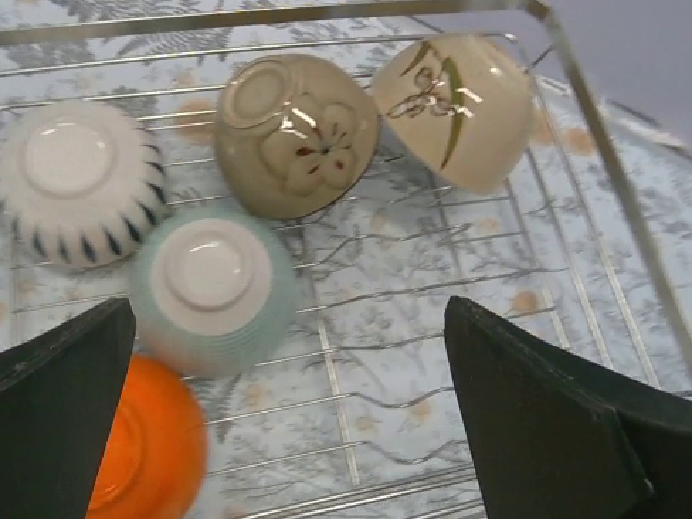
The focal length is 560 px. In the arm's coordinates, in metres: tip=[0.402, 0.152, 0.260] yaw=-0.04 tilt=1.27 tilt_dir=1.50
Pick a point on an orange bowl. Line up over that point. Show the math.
Orange bowl: at (155, 458)
Where the gripper would land: (248, 405)
Offset right in the picture ≈ -0.051 m
Offset up in the picture ≈ -0.035 m
Picture right, in the arm's axes = (cos(yaw), sin(yaw)) = (cos(-0.04), sin(-0.04)) = (0.999, -0.040)
Picture up, in the arm's axes = (-sin(yaw), cos(yaw)) = (0.040, 0.999)
Move = offset right × picture right + offset up × picture up = -0.051 × (0.999, -0.040) + (-0.035) × (0.040, 0.999) = (-0.052, -0.033) m
Goal = tip + move = (0.402, 0.152) + (-0.052, -0.033) = (0.350, 0.119) m
Length of the move = √((-0.052)² + (-0.033)²) = 0.062 m
Already lined up (within 0.02 m)? 0.062 ≥ 0.02, so no
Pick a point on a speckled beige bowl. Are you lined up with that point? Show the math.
Speckled beige bowl: at (297, 132)
Where the gripper would land: (248, 405)
Offset right in the picture ≈ 0.017 m
Offset up in the picture ≈ 0.137 m
Picture right, in the arm's axes = (cos(yaw), sin(yaw)) = (cos(-0.04), sin(-0.04)) = (0.999, -0.040)
Picture up, in the arm's axes = (-sin(yaw), cos(yaw)) = (0.040, 0.999)
Move = offset right × picture right + offset up × picture up = 0.017 × (0.999, -0.040) + 0.137 × (0.040, 0.999) = (0.022, 0.136) m
Goal = tip + move = (0.402, 0.152) + (0.022, 0.136) = (0.424, 0.288) m
Length of the move = √(0.022² + 0.136²) = 0.138 m
Lined up (within 0.02 m)? 0.138 ≥ 0.02, so no
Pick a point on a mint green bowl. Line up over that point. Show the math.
Mint green bowl: at (211, 275)
Where the gripper would land: (248, 405)
Offset right in the picture ≈ -0.027 m
Offset up in the picture ≈ 0.062 m
Picture right, in the arm's axes = (cos(yaw), sin(yaw)) = (cos(-0.04), sin(-0.04)) = (0.999, -0.040)
Picture up, in the arm's axes = (-sin(yaw), cos(yaw)) = (0.040, 0.999)
Move = offset right × picture right + offset up × picture up = -0.027 × (0.999, -0.040) + 0.062 × (0.040, 0.999) = (-0.024, 0.063) m
Goal = tip + move = (0.402, 0.152) + (-0.024, 0.063) = (0.378, 0.215) m
Length of the move = √((-0.024)² + 0.063²) = 0.067 m
Already lined up (within 0.02 m)? 0.067 ≥ 0.02, so no
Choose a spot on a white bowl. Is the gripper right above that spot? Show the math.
White bowl: at (80, 168)
Where the gripper would land: (248, 405)
Offset right in the picture ≈ -0.109 m
Offset up in the picture ≈ 0.125 m
Picture right, in the arm's axes = (cos(yaw), sin(yaw)) = (cos(-0.04), sin(-0.04)) = (0.999, -0.040)
Picture up, in the arm's axes = (-sin(yaw), cos(yaw)) = (0.040, 0.999)
Move = offset right × picture right + offset up × picture up = -0.109 × (0.999, -0.040) + 0.125 × (0.040, 0.999) = (-0.104, 0.129) m
Goal = tip + move = (0.402, 0.152) + (-0.104, 0.129) = (0.298, 0.281) m
Length of the move = √((-0.104)² + 0.129²) = 0.166 m
Lined up (within 0.02 m)? 0.166 ≥ 0.02, so no
